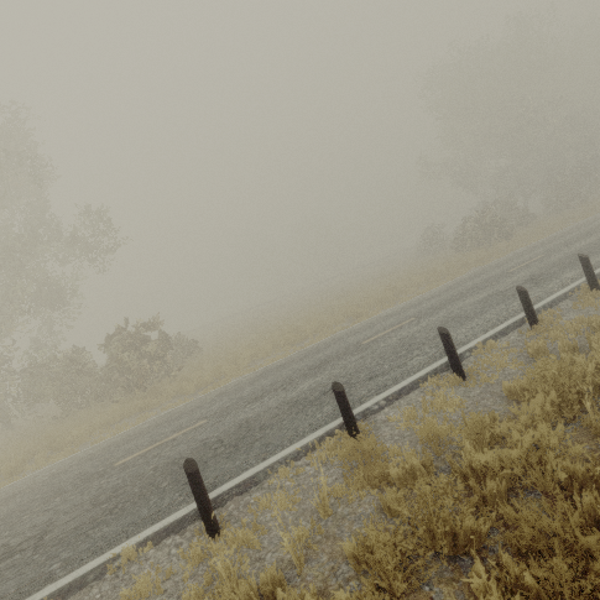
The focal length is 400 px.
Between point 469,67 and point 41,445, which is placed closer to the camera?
point 41,445

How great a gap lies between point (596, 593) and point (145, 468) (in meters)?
7.38

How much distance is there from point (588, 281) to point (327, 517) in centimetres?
907

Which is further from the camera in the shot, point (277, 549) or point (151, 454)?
point (151, 454)

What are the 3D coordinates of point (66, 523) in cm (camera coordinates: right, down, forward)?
(-407, 387, 679)

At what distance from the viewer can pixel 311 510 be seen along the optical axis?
537 centimetres

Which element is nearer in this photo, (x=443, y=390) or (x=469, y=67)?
(x=443, y=390)

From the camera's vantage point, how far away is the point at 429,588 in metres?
3.76

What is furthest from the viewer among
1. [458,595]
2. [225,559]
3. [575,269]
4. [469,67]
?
[469,67]

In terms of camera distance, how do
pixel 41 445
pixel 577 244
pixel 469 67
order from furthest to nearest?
pixel 469 67
pixel 577 244
pixel 41 445

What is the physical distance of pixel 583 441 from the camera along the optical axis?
5.06 metres

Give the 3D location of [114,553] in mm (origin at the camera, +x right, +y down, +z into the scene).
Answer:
(-2594, 3504, 5511)

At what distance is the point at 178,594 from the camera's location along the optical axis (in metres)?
4.38

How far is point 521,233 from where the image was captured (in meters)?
28.2

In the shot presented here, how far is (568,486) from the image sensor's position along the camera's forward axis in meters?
4.33

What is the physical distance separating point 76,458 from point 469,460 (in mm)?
10487

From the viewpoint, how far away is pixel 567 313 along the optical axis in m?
9.64

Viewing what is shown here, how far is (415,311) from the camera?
14.5 metres

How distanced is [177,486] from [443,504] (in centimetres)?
464

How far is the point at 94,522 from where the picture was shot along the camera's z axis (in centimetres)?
653

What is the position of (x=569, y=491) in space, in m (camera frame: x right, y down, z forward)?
(2.70, 1.93, 4.35)

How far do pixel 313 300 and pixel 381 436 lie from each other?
27711 mm
